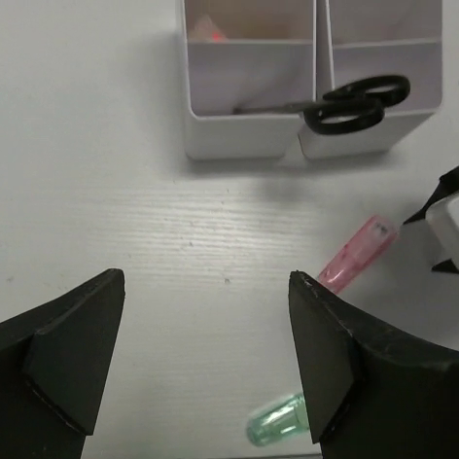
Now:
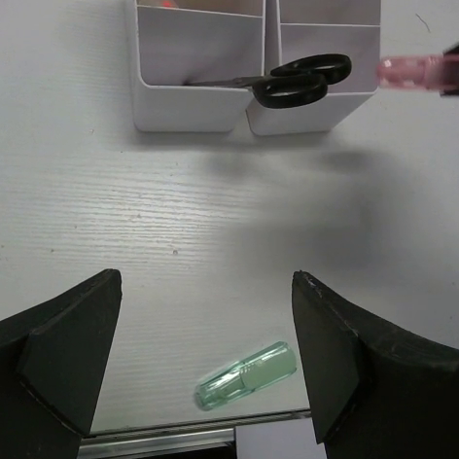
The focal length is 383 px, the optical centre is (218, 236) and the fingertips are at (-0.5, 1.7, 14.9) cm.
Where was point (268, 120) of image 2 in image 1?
[321, 143]
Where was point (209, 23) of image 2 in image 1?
[259, 51]
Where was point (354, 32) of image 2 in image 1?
[412, 48]
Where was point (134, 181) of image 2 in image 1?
[186, 209]
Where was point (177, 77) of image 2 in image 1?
[228, 105]
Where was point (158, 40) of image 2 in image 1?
[208, 71]
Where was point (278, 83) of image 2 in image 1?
[330, 108]
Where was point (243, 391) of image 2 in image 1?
[298, 428]
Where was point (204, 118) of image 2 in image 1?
[255, 145]
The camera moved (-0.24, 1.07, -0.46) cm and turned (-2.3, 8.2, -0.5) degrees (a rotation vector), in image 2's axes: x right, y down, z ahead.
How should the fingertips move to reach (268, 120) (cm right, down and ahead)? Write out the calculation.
Match in image 1: (321, 143)
Lens distortion: small, but the point shifts too little to triangulate reliably
Estimated depth ~ 33.3 cm
Right of the camera = (x - centre x) * depth / focal length = (268 - 218) * 33.3 / 383 = 4.3 cm
Down from the camera = (y - centre y) * depth / focal length = (120 - 236) * 33.3 / 383 = -10.1 cm
From the fingertips = (right, down, depth) - fingertips = (4.3, -10.1, 33.3) - (-0.5, 1.7, 14.9) = (4.8, -11.8, 18.4) cm
Between the fingers? no
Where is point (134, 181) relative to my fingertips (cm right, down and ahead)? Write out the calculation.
Match in image 1: (186, 209)
Lens distortion: small, but the point shifts too little to triangulate reliably
Estimated depth ~ 32.3 cm
Right of the camera = (x - centre x) * depth / focal length = (134 - 218) * 32.3 / 383 = -7.1 cm
Down from the camera = (y - centre y) * depth / focal length = (181 - 236) * 32.3 / 383 = -4.6 cm
From the fingertips = (right, down, depth) - fingertips = (-7.1, -4.6, 32.3) - (-0.5, 1.7, 14.9) = (-6.6, -6.3, 17.4) cm
Between the fingers? no
